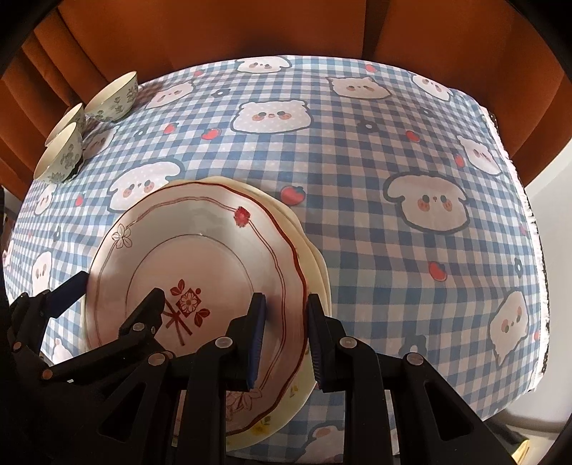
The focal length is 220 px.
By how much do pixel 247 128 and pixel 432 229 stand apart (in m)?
0.239

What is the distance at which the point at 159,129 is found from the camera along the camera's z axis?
0.259m

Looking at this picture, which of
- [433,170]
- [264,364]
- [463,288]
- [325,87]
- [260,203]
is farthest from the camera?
[325,87]

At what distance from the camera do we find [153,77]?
340 millimetres

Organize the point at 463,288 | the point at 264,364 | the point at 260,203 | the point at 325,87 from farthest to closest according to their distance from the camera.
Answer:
1. the point at 325,87
2. the point at 463,288
3. the point at 260,203
4. the point at 264,364

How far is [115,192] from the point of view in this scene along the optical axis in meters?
0.221

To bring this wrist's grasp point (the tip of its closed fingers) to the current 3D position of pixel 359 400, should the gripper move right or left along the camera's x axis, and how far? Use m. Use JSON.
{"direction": "right", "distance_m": 0.021}

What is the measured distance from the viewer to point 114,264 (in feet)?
0.447

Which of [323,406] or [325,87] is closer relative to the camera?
[323,406]

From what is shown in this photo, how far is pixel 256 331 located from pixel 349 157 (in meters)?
0.204

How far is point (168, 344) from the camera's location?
0.421 feet

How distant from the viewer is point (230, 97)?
0.273 meters

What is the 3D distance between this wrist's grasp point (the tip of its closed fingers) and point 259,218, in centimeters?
5.5

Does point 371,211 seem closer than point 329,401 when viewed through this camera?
No

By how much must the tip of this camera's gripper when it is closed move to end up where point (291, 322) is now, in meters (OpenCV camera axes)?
(0.003, 0.005, -0.015)

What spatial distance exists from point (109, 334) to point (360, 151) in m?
0.295

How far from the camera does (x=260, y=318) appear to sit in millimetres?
100

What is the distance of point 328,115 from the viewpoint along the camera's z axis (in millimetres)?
247

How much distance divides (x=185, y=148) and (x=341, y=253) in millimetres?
220

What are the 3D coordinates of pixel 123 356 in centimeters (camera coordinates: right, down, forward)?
(-7.8, 5.3, 7.5)

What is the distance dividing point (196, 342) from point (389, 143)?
28.5 cm

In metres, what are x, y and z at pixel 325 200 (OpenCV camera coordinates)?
(0.039, -0.042, 0.200)

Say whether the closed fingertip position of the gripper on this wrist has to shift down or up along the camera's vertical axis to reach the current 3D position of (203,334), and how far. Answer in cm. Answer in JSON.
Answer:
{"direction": "down", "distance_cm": 2.2}

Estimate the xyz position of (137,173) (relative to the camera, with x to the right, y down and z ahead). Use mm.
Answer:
(-192, -94, 229)

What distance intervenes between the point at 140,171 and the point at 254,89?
8.20 inches

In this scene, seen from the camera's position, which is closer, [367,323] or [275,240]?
[275,240]

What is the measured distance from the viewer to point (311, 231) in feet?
0.623
